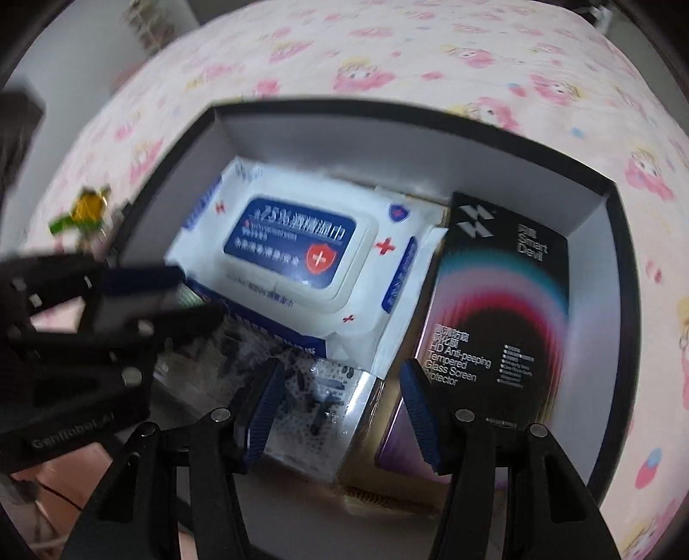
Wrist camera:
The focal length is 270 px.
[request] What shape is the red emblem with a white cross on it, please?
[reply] A shield
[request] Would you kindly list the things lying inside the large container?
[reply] Wet wipes packet, screen protector box, clear plastic packet
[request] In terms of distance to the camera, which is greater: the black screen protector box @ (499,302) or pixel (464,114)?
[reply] That's pixel (464,114).
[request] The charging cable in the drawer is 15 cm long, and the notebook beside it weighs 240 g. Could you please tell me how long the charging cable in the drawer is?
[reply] The charging cable in the drawer is 15 cm long.
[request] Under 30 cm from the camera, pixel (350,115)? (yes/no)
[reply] Yes
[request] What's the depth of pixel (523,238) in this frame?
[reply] Pixel (523,238) sits about 14.9 cm away.
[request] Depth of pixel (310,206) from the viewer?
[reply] Around 15.0 cm.
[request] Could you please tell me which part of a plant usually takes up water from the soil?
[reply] The roots
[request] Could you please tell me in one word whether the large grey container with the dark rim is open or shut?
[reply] Open
